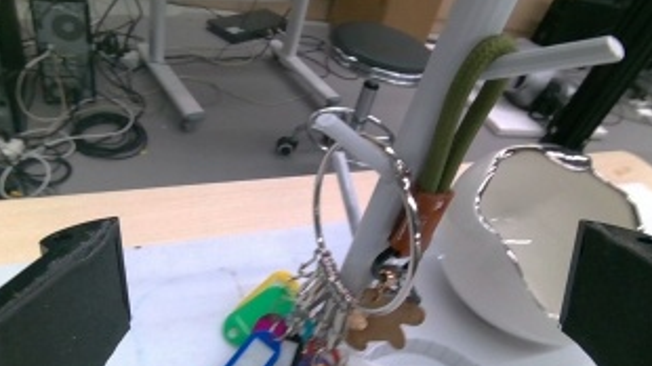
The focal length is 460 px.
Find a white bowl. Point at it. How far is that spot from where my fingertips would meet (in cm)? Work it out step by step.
Where the fingertips would meet: at (337, 242), depth ≈ 11.4 cm
White bowl: at (526, 192), depth ≈ 33.1 cm
Ahead = object depth − fingertip depth = 33.1 − 11.4 = 21.7 cm
Right of the fingertips ≈ 15.6 cm
Down from the fingertips ≈ -2.2 cm
Distance = √(ahead² + right² + down²) = √(21.7² + 15.6² + (-2.2)²) = 26.8 cm
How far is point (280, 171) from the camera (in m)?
1.503
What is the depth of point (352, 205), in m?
0.249
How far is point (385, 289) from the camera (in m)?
0.234
